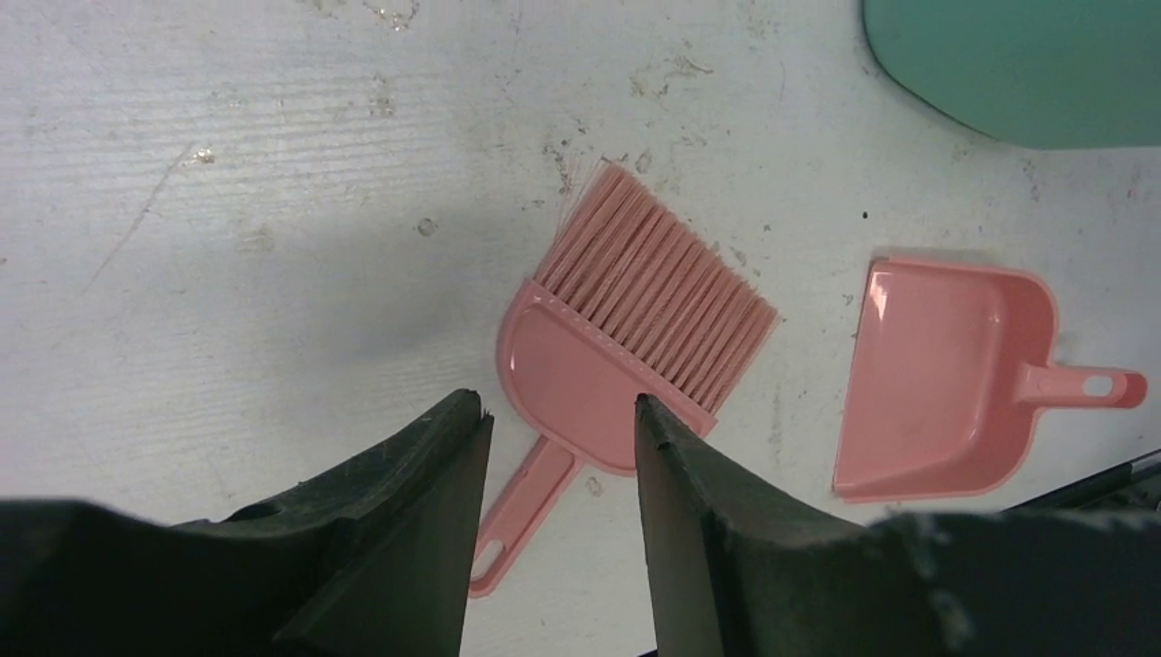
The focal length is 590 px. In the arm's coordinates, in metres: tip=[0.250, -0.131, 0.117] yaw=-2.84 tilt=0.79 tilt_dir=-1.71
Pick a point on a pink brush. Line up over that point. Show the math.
Pink brush: at (631, 329)
Going straight down, the gripper lands at: (463, 331)
Offset right in the image ≈ 0.079 m
Offset up in the image ≈ -0.005 m
Image right, in the arm's axes = (cos(yaw), sin(yaw)) = (cos(-2.84), sin(-2.84)) = (-0.955, -0.297)
Image up, in the arm's axes = (-sin(yaw), cos(yaw)) = (0.297, -0.955)
Move = offset right × image right + offset up × image up = 0.079 × (-0.955, -0.297) + (-0.005) × (0.297, -0.955) = (-0.077, -0.019) m
New position = tip + move = (0.250, -0.131) + (-0.077, -0.019) = (0.173, -0.150) m
Length of the move = √((-0.077)² + (-0.019)²) = 0.079 m
Lined up to begin with (within 0.02 m)? 0.079 ≥ 0.02, so no
